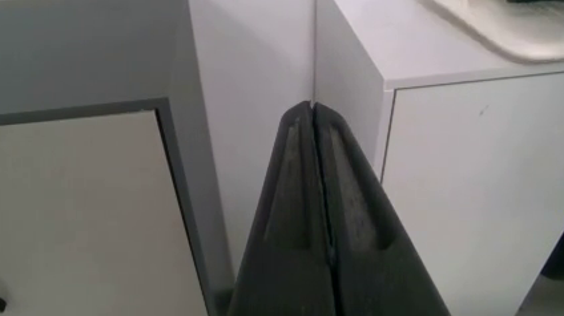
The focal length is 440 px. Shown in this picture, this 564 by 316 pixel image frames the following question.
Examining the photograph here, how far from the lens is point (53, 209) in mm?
432

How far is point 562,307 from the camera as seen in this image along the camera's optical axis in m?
0.910

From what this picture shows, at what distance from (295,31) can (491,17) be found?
0.299m

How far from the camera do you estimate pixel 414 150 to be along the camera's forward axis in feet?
1.449

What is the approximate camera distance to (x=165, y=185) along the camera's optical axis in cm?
43.2

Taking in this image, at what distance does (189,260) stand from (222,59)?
0.319 meters

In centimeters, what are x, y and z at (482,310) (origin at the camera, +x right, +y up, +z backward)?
(31.5, -23.8, -69.2)

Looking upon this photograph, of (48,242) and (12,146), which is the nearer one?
(12,146)

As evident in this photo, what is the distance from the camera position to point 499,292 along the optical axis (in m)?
0.661

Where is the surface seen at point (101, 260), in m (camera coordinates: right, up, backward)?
(-0.204, -0.116, -0.493)

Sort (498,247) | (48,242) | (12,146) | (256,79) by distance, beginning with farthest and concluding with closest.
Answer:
1. (256,79)
2. (498,247)
3. (48,242)
4. (12,146)

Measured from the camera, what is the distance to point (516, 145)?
0.457 m

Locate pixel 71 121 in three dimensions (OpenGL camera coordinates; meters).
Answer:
(-0.183, 0.032, -0.372)

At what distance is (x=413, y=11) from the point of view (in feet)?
1.611

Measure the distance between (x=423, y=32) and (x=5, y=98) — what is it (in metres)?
0.414

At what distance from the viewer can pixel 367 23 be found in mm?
471

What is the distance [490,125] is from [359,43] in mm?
155

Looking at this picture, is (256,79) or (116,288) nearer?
(116,288)

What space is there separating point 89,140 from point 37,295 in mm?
252

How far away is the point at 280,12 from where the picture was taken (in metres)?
0.632

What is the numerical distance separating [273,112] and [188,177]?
1.056 ft

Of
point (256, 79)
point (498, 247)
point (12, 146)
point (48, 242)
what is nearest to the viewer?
point (12, 146)

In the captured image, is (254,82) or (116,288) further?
(254,82)
